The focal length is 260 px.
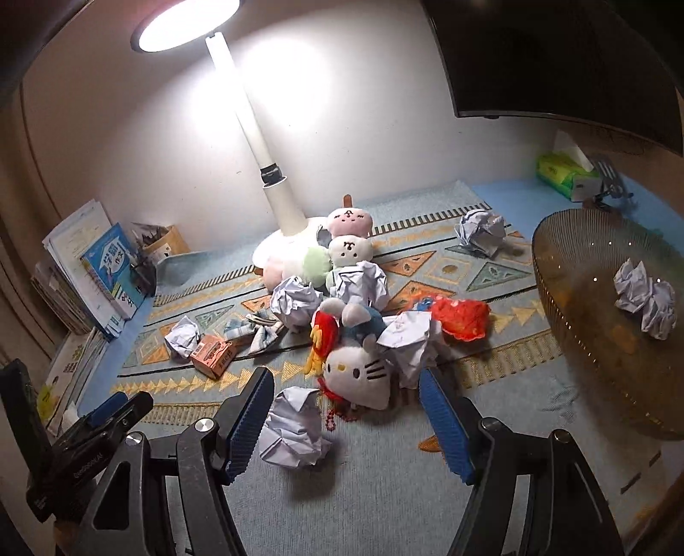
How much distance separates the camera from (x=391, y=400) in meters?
0.20

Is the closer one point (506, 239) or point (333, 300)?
point (333, 300)

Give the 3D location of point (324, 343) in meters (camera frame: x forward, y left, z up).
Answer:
(0.203, 0.015, -0.031)

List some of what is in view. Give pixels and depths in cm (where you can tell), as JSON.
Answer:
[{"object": "amber bowl", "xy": [569, 308], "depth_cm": 19.2}, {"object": "white desk lamp", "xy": [282, 205], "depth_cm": 41.5}, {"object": "green tissue box", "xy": [560, 173]}, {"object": "white cat plush", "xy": [359, 377], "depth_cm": 18.3}, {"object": "dark screen", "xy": [556, 56]}, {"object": "paper ball", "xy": [295, 428], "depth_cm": 16.1}]

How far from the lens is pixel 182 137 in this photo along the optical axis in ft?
1.22

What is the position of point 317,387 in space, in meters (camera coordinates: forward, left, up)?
(0.232, 0.025, -0.077)

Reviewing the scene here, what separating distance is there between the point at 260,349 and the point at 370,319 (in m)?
0.14

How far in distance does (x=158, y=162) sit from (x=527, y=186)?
76.7cm

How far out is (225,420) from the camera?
76mm

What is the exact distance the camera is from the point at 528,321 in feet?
0.68

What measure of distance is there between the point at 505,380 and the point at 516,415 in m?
0.03

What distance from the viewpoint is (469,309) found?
215 mm

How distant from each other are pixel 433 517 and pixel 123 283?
723 millimetres

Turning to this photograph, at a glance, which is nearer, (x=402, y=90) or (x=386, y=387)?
(x=386, y=387)

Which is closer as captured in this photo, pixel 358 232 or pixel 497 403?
pixel 497 403

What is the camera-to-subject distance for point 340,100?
0.36 meters

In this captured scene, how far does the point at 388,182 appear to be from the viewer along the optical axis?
45.6 centimetres

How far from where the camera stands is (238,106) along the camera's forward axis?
296mm
